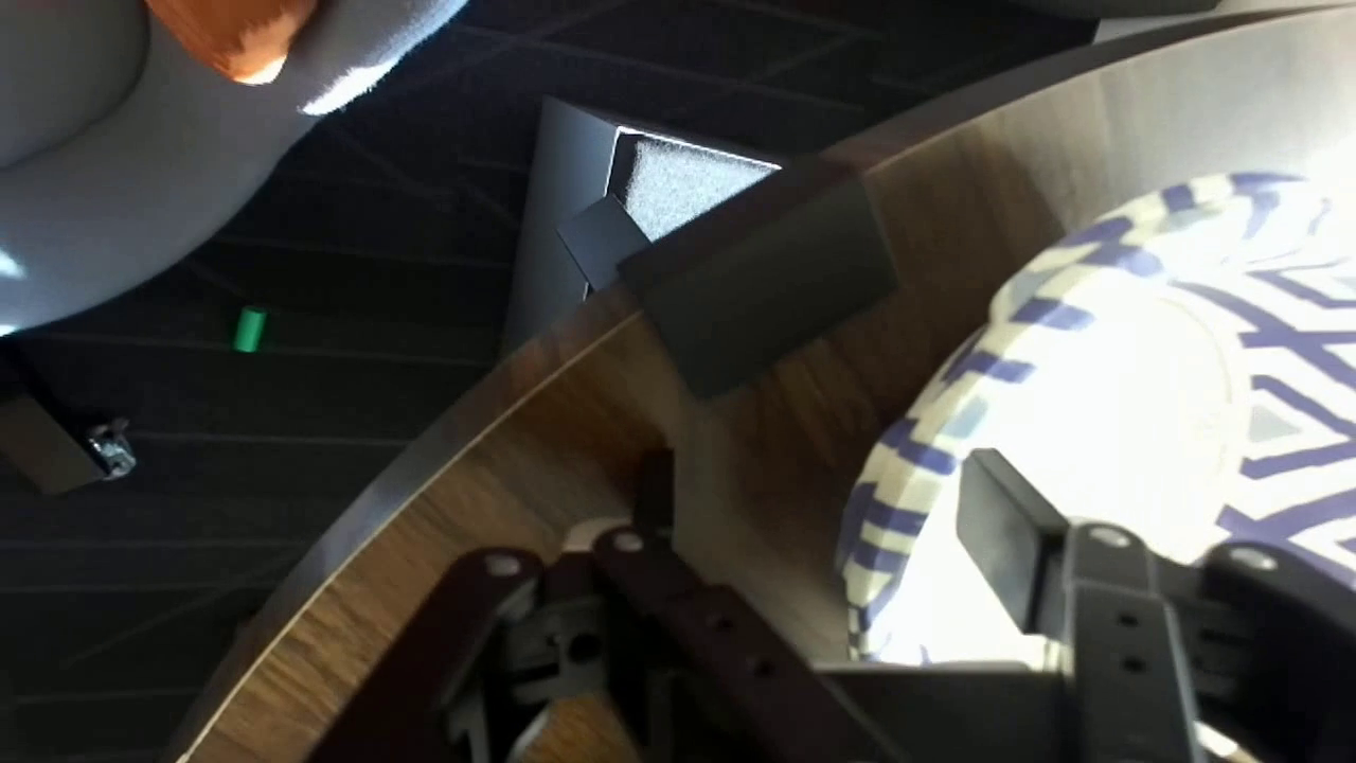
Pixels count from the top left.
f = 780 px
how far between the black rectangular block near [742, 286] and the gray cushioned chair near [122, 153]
The distance is about 71.3 cm.

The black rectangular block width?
That'd be about 3.5 cm.

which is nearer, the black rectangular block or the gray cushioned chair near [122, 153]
The black rectangular block.

